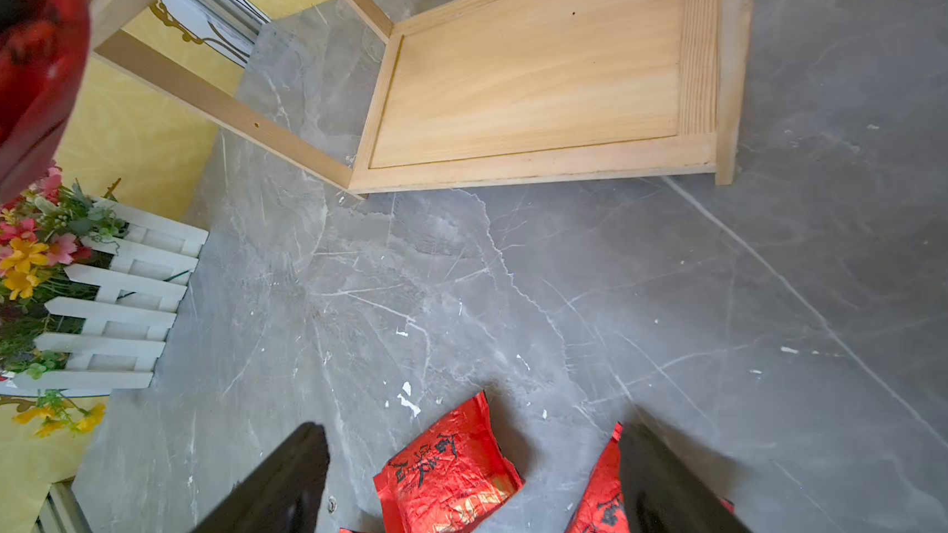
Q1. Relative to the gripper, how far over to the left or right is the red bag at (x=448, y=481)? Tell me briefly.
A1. 0.011 meters left to line up with the red bag at (x=448, y=481).

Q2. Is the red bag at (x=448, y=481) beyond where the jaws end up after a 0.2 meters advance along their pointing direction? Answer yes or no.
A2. no

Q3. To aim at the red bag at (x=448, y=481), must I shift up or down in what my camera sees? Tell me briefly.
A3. Down.

